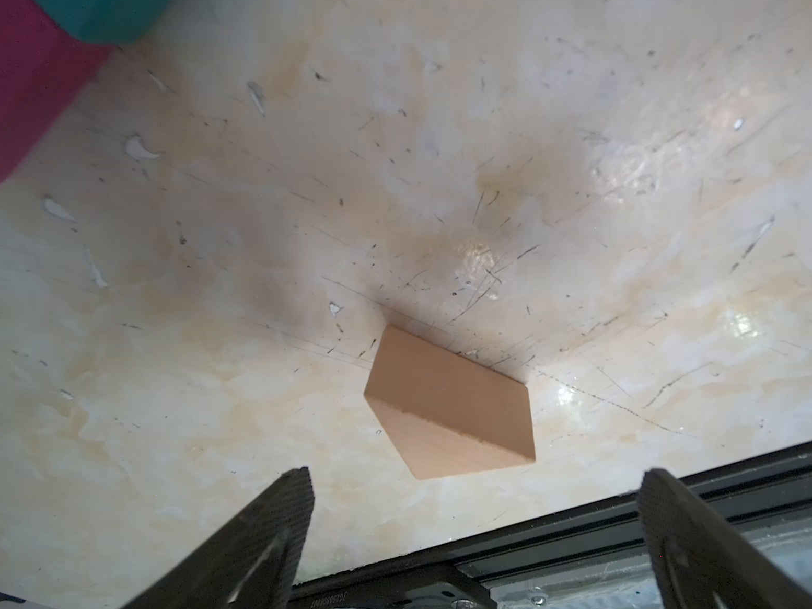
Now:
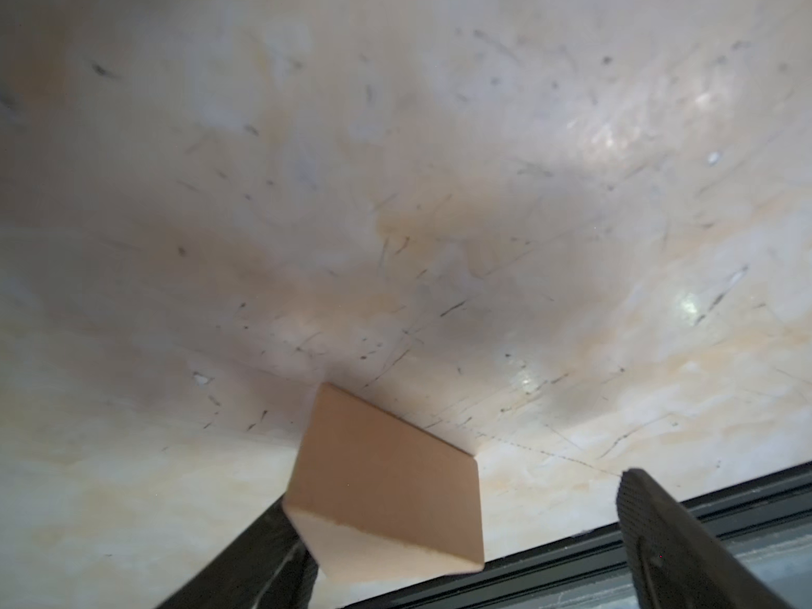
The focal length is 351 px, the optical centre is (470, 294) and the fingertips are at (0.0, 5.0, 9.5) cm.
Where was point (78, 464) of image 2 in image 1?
[233, 380]
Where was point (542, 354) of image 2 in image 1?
[596, 297]
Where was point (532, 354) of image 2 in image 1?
[588, 296]
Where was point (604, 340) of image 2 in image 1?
[650, 285]
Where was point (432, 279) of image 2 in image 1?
[513, 227]
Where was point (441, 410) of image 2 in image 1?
[510, 346]
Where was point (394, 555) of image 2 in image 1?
[455, 445]
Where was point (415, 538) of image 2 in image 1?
[470, 431]
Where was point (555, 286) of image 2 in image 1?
[609, 234]
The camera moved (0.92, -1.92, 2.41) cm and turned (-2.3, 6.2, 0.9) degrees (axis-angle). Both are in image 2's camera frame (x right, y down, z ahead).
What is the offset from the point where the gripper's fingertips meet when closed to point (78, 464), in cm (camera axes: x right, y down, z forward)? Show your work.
Match in image 1: (233, 380)
Lens distortion: small
Corrected for the turn = (233, 380) rotated by (2.3, -6.2, -0.9) degrees = (177, 376)
Parallax in x = 177 - 78 = 99 px
Pixels from centre = 177 - 470 = -293 px
Depth = (focal length * move right - pixels from centre * move ahead) / parallax = (351 * 0.92 - (-293) * 2.41) / 99 = (322.92 - (-706.13)) / 99 = 1029.05 / 99 = 10.4 cm
Right of the camera ~ -11.6 cm
Down from the camera ~ 4.8 cm
From the fingertips = (right, down, depth) - fingertips = (-11.6, 4.8, 10.4) - (0.0, 5.0, 9.5) = (-11.6, -0.2, 0.9) cm
Would the fingertips close on that exact spot? no
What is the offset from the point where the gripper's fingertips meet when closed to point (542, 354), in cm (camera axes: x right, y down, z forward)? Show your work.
Match in image 1: (596, 297)
Lens distortion: small
Corrected for the turn = (596, 297) rotated by (2.3, -6.2, -0.9) degrees = (555, 281)
Parallax in y = 281 - 354 = -73 px
Pixels from centre = 281 - 294 = -13 px
Depth = (focal length * move down - pixels from centre * move ahead) / parallax = (351 * (-1.92) - (-13) * 2.41) / (-73) = (-673.92 - (-31.33)) / (-73) = -642.59 / (-73) = 8.8 cm
Right of the camera = (x - centre x) * depth / focal length = (542 - 470) * 8.8 / 351 = 1.8 cm
Down from the camera = (y - centre y) * depth / focal length = (354 - 294) * 8.8 / 351 = 1.5 cm
From the fingertips = (right, down, depth) - fingertips = (1.8, 1.5, 8.8) - (0.0, 5.0, 9.5) = (1.8, -3.5, -0.7) cm
Would the fingertips close on that exact spot? no
